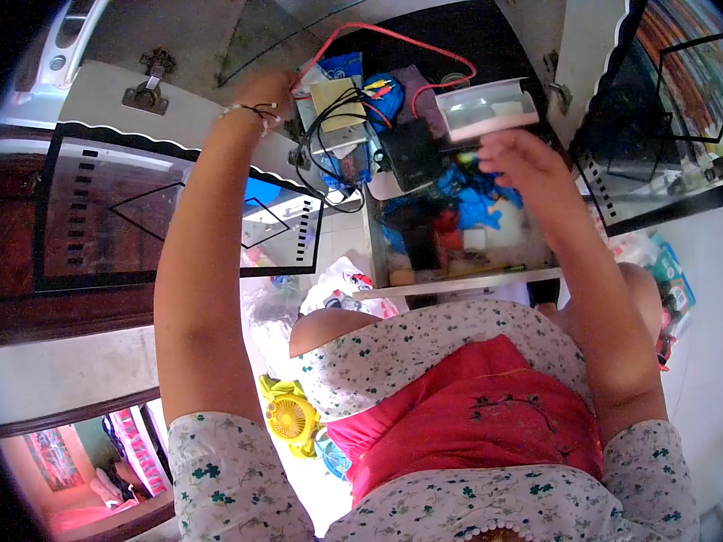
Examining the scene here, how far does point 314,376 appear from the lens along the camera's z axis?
1.178ft

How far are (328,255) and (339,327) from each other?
1.739 feet

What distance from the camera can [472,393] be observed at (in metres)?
0.324

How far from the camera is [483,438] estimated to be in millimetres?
241

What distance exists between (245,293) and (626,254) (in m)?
1.154

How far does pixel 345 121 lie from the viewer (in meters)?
0.406

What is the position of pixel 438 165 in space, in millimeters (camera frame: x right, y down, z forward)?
(131, -186, 447)

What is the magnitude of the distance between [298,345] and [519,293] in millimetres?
545

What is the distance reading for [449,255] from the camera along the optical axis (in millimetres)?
590

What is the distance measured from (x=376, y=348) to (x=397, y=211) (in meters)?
0.329

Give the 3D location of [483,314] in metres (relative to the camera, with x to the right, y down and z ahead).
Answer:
(0.207, 0.074, 0.438)

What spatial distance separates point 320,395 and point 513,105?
0.548m

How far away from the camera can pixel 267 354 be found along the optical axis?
2.835ft

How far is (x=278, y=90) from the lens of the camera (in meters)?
0.406

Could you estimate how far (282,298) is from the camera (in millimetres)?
849

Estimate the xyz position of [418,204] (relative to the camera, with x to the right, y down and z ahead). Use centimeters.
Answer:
(12.0, -14.2, 57.0)

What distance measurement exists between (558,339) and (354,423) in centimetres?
31.1

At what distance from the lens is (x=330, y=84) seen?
0.407 metres
